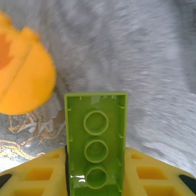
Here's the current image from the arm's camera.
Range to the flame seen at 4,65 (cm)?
7.4 centimetres.
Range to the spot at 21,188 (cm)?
5.8 centimetres.
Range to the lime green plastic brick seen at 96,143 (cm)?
8.9 centimetres.
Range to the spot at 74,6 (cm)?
10.8 centimetres.
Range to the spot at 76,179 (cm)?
9.1 centimetres.
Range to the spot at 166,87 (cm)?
12.6 centimetres.
